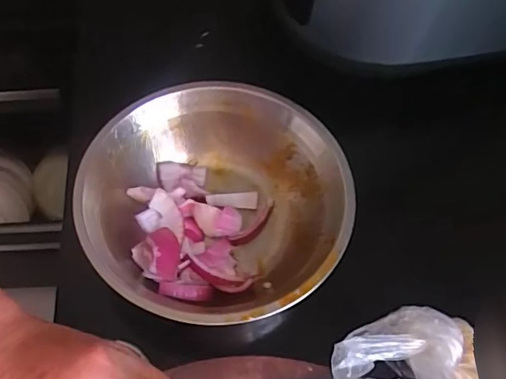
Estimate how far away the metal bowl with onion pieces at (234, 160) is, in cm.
38.3
